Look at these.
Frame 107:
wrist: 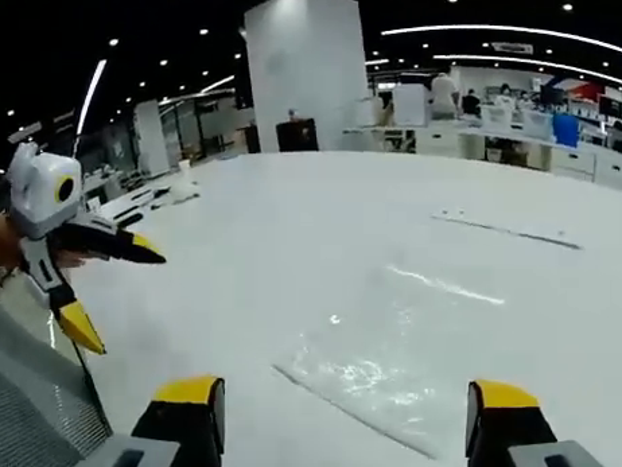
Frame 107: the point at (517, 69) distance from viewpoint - 404.8 centimetres
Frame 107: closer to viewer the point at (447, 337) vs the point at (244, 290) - the point at (447, 337)
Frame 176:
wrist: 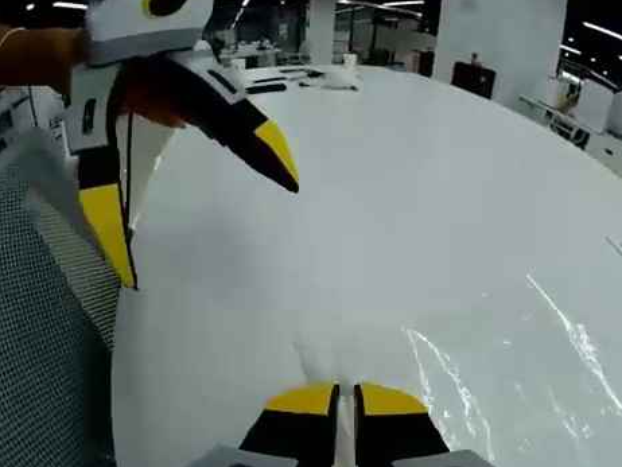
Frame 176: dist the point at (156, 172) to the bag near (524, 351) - 45.5 centimetres
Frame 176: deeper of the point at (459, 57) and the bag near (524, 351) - the point at (459, 57)
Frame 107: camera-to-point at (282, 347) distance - 27.1 centimetres
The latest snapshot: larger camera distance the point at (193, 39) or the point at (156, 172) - the point at (156, 172)
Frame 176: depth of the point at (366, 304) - 19.0 centimetres
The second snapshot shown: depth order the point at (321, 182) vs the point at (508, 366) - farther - the point at (321, 182)
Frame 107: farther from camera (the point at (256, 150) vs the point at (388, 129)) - the point at (256, 150)
